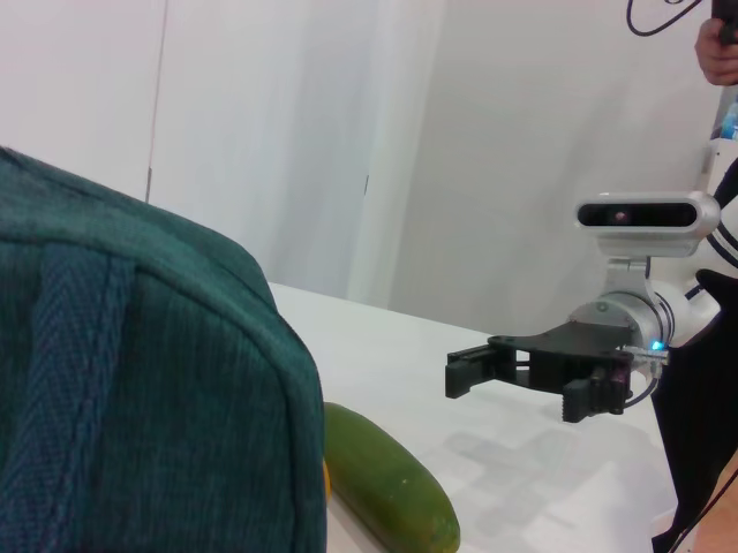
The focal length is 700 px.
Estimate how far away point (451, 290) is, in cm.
166.9
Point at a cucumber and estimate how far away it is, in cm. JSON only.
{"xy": [386, 485], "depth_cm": 40.4}
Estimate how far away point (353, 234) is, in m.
1.392
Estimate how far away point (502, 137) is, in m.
1.594
